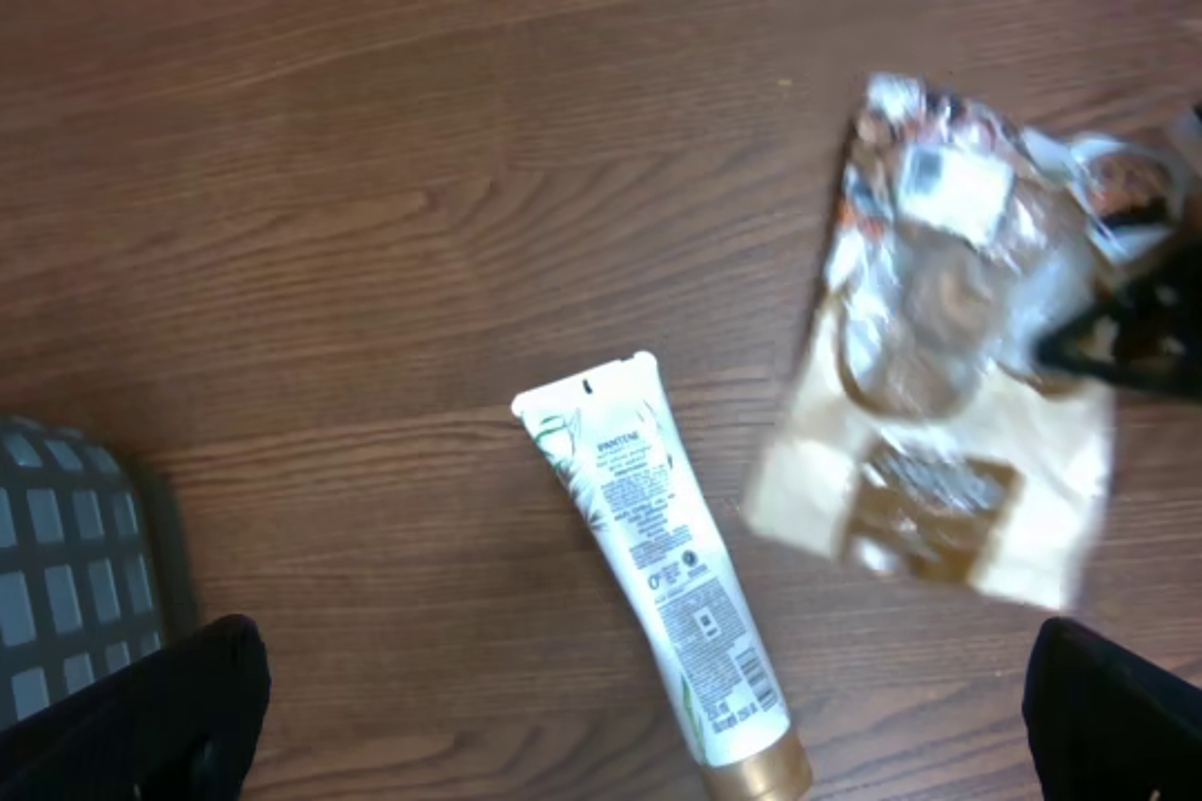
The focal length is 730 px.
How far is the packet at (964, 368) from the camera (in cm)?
36.5
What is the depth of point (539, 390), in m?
0.350
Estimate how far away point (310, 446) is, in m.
0.388
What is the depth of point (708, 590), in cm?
33.1
